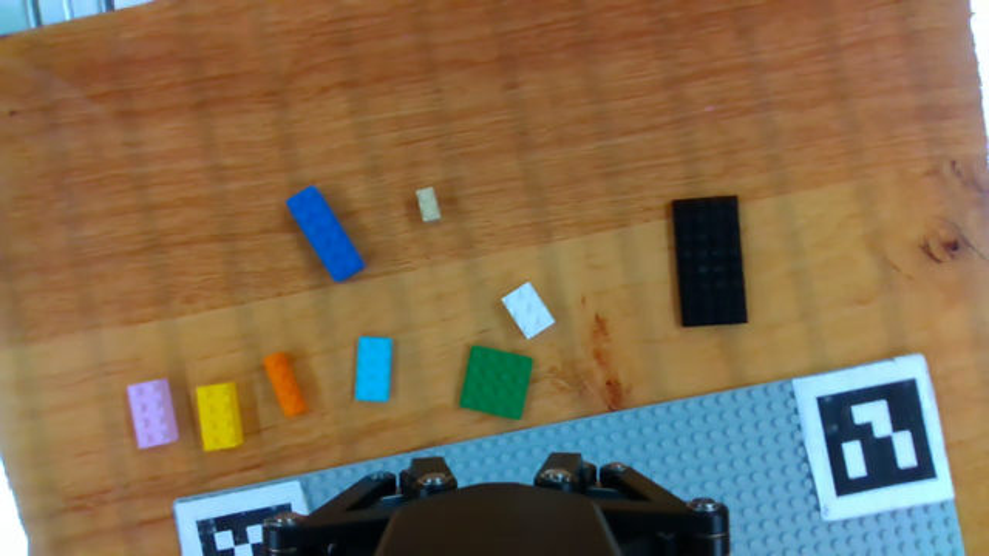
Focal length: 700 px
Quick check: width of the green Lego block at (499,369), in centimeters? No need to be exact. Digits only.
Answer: 3
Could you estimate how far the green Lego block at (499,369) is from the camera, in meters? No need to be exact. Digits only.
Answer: 0.35
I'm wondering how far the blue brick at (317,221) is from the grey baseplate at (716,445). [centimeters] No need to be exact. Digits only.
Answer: 22
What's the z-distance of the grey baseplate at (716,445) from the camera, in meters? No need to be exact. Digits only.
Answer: 0.34
